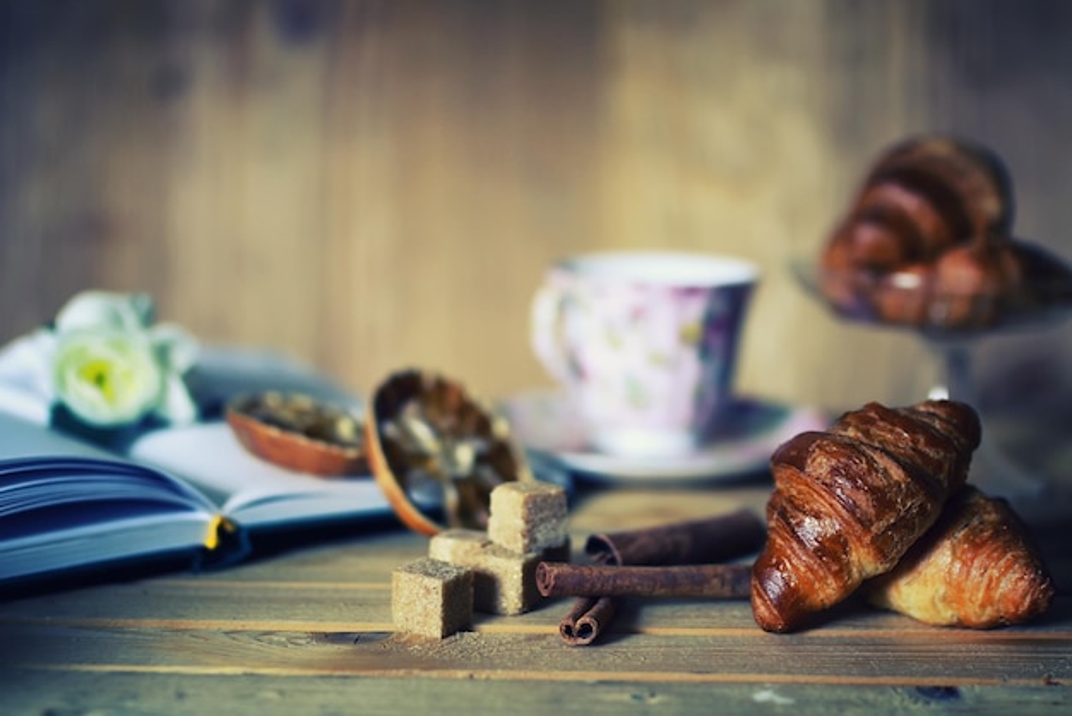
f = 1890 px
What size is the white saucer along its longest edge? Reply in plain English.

I make the white saucer about 13.0 centimeters.

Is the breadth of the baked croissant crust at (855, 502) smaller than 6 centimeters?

yes

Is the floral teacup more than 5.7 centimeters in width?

yes

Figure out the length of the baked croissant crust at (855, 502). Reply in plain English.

Approximately 8.9 centimeters.

